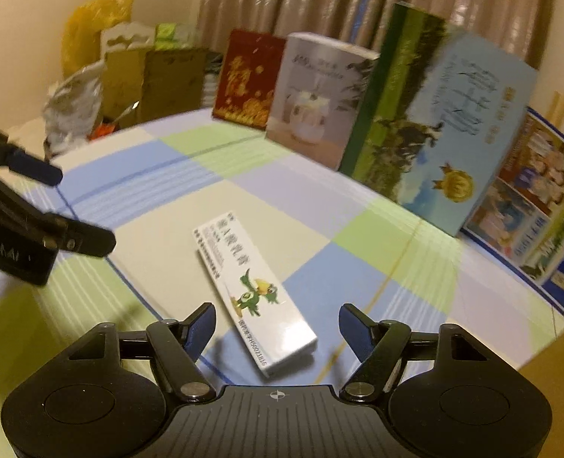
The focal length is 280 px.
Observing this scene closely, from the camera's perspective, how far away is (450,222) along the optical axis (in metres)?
0.34

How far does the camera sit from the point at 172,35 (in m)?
0.96

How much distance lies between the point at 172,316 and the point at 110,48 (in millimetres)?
1338

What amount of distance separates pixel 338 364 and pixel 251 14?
159.5 cm

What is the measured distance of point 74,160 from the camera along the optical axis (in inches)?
11.46

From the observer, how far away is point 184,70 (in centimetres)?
98.2

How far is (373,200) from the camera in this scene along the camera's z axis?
0.37m

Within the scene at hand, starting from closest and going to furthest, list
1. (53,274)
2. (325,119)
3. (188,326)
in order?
(188,326) < (53,274) < (325,119)

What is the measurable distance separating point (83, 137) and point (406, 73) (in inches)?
38.80

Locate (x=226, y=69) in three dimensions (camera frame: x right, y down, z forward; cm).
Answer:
(-9.2, -26.9, 41.1)

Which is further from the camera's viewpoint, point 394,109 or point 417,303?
point 394,109

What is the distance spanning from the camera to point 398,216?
35.2 centimetres

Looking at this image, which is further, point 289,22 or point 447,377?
point 289,22

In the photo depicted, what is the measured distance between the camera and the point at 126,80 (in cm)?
82.7

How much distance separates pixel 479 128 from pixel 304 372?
0.33 meters

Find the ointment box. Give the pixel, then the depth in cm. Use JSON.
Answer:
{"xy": [255, 293], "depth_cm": 17.0}

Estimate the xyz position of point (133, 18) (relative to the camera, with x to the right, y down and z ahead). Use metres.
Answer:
(-0.831, -1.208, 1.092)

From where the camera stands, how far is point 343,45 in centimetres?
32.9
